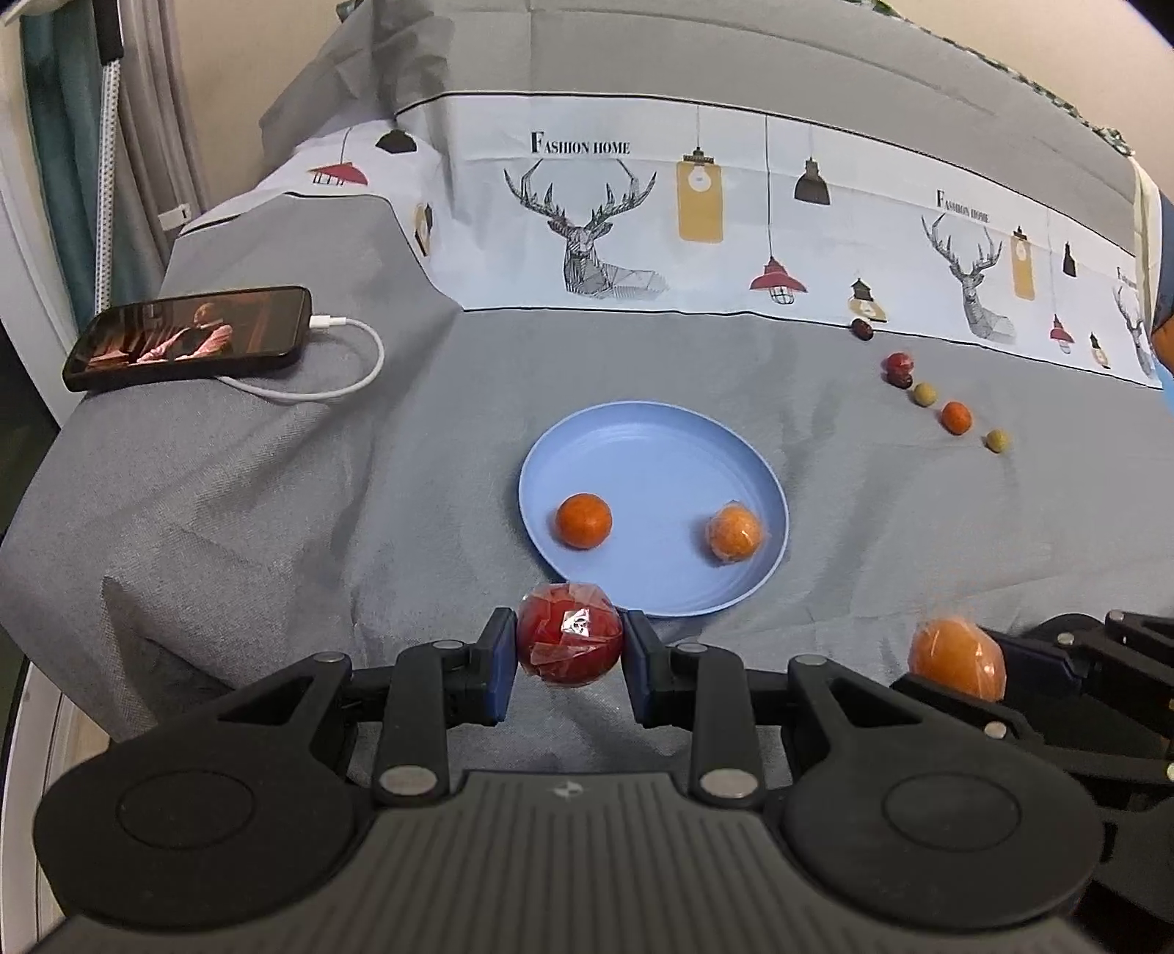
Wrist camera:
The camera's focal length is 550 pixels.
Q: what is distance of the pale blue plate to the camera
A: roughly 443 millimeters
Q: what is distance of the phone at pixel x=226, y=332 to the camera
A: roughly 268 millimeters
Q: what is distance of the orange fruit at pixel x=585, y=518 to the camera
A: roughly 375 millimeters
